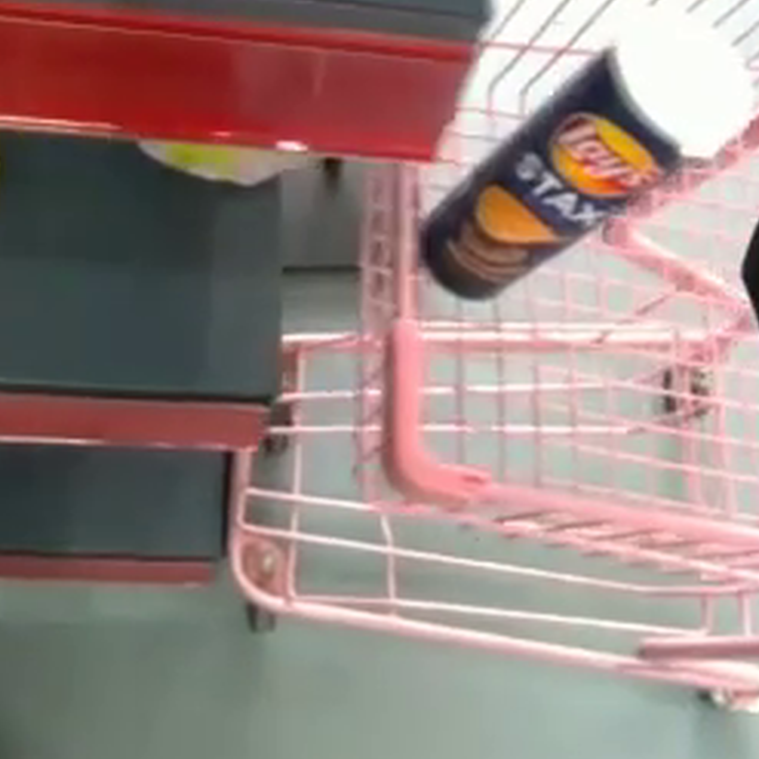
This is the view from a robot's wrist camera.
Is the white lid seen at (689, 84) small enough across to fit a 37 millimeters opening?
nope
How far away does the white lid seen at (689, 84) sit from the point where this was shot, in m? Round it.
0.43
